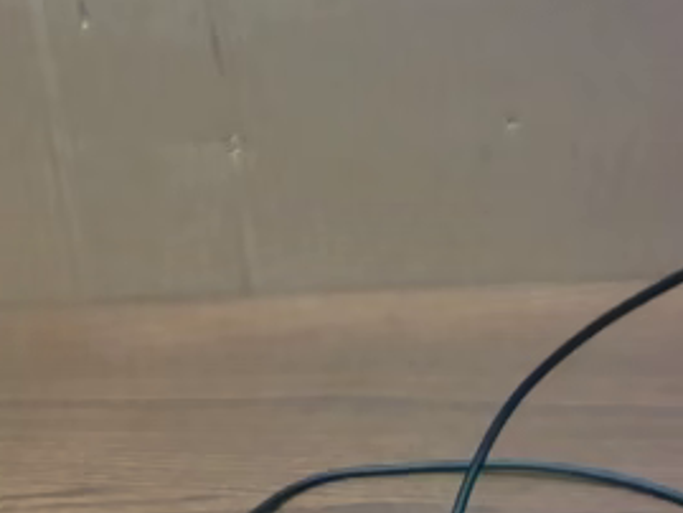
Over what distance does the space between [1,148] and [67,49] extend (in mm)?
102

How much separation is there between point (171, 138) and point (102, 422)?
0.232 m

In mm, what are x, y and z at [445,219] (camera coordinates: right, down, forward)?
(69, -25, 613)

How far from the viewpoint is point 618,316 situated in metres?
0.531

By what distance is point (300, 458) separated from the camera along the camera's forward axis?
438 mm

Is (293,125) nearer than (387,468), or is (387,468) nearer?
(387,468)

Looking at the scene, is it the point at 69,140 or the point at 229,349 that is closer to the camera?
the point at 229,349

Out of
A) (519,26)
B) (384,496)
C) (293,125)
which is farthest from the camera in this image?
(293,125)

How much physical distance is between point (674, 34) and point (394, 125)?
0.555ft

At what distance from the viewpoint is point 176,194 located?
24.86 inches

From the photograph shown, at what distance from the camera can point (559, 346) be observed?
525mm

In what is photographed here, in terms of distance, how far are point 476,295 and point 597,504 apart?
0.759 ft

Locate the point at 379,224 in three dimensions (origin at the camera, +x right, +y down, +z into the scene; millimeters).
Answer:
(24, -22, 620)

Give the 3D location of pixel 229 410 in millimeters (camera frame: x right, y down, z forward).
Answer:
(-67, 92, 489)

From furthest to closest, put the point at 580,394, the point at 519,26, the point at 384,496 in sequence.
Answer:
the point at 519,26, the point at 580,394, the point at 384,496

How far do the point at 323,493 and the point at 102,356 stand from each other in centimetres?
23.6

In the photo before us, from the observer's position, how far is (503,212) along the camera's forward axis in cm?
60.7

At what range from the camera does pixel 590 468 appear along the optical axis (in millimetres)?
411

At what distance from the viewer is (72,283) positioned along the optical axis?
670 mm

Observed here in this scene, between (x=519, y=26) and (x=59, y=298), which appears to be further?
(x=59, y=298)

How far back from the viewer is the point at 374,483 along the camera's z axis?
16.28 inches

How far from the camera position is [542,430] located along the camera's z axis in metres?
0.447

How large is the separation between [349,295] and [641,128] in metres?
0.215
